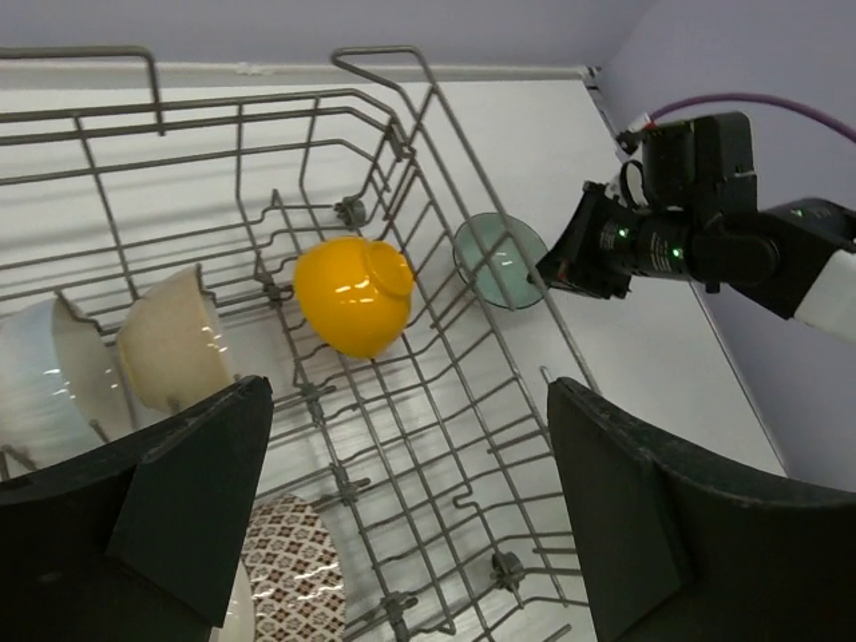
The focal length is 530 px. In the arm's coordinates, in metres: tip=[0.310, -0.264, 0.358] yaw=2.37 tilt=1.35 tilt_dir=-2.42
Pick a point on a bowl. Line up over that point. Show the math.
Bowl: pixel (352, 280)
Where the gripper would land: (287, 510)
Offset right in the picture ~ 0.021 m
Offset up in the picture ~ 0.161 m
Picture right, in the arm's axes = (cos(yaw), sin(yaw)) = (cos(2.37), sin(2.37)) = (-0.717, 0.697)
Picture up, in the arm's axes = (-sin(yaw), cos(yaw)) = (-0.697, -0.717)
Move = offset right * picture right + offset up * picture up = 0.021 * (-0.717, 0.697) + 0.161 * (-0.697, -0.717) = (-0.127, -0.101) m
Target = tip + move = (0.310, -0.264) + (-0.127, -0.101) = (0.183, -0.365) m
Distance to move = sqrt((-0.127)**2 + (-0.101)**2) = 0.162 m
Lined up before the move (within 0.02 m)? 0.162 >= 0.02, so no
